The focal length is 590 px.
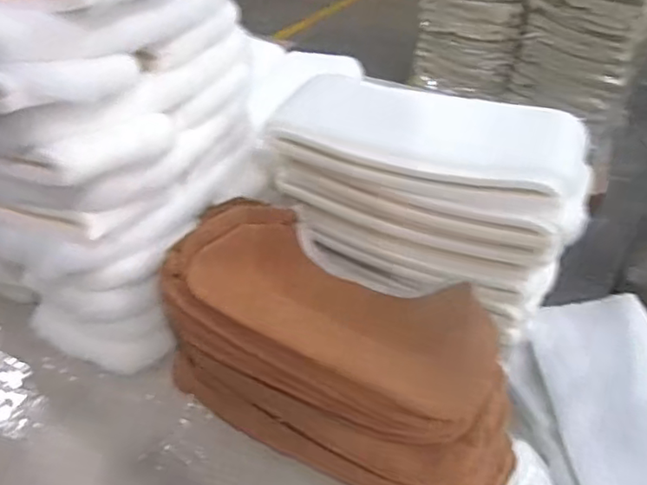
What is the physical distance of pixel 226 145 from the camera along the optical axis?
1.003 m

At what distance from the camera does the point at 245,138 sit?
1053 millimetres

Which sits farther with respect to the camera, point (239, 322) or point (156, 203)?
point (156, 203)

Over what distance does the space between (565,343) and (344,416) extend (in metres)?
0.845

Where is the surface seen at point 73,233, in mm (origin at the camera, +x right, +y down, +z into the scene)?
(-337, -13, 777)

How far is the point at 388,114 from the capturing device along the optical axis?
1.064m

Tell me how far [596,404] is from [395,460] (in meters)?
0.692

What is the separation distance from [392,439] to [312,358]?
13.9 centimetres

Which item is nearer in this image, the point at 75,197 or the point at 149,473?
the point at 75,197

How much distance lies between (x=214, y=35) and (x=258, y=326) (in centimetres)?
44.7

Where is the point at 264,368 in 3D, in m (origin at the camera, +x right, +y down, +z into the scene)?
(-0.080, 0.167, 0.806)

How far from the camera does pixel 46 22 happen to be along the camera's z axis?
24.57 inches

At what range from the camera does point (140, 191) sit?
2.704 ft

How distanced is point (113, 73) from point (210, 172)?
0.294 metres

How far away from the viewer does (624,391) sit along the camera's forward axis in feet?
4.161

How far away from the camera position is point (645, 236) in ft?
5.933

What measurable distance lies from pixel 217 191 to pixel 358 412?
1.485 feet

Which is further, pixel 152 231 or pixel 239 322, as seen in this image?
pixel 152 231

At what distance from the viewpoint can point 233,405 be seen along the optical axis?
87.0 centimetres

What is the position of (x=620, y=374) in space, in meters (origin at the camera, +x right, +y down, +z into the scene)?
(0.618, 0.272, 1.299)

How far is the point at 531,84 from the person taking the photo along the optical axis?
2.606 metres

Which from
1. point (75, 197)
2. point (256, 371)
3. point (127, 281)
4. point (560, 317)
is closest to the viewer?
point (75, 197)

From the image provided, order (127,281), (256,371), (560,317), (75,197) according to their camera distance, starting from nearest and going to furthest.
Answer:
(75,197) < (256,371) < (127,281) < (560,317)
